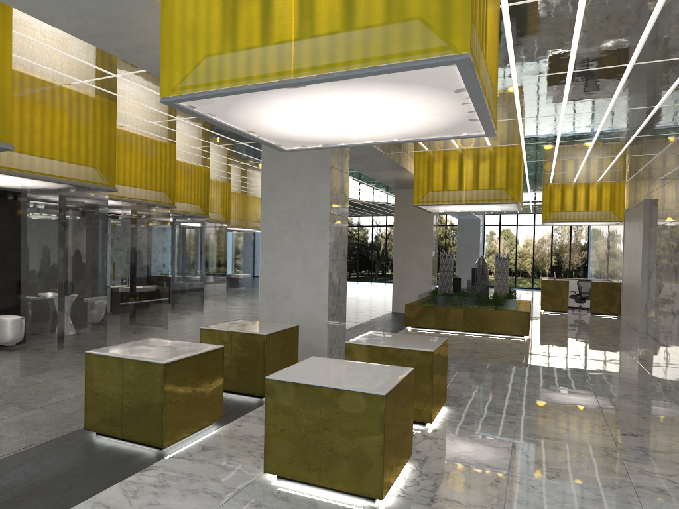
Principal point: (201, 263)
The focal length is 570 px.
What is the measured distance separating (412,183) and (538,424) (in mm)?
15561

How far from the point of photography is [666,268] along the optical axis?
16.6 m

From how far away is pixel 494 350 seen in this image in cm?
1509

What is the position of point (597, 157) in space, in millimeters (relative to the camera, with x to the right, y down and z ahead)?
(13218, -3535, 18914)

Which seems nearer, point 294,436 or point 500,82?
point 294,436

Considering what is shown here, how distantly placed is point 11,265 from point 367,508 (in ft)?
36.6

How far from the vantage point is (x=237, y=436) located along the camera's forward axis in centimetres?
771

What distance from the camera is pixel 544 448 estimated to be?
747 cm

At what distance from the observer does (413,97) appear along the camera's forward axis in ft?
19.1

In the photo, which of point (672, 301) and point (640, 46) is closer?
point (640, 46)

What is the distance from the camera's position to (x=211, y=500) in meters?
5.71

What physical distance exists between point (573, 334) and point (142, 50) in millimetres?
17677

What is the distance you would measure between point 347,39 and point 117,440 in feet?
18.0

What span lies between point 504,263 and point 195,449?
16.8 metres

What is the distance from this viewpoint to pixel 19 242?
1458cm

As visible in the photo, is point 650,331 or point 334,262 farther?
point 650,331

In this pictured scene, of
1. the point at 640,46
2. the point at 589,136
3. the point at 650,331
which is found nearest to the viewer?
the point at 640,46

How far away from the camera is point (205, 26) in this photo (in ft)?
19.2

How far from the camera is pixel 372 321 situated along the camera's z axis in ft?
69.8

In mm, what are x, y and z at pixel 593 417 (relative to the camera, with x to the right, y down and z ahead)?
(6197, 2446, 8978)

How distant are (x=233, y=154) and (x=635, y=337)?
14311mm

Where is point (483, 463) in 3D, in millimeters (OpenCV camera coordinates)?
(3414, 2437, 6876)

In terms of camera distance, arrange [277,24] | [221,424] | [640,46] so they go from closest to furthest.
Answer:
[277,24] < [221,424] < [640,46]
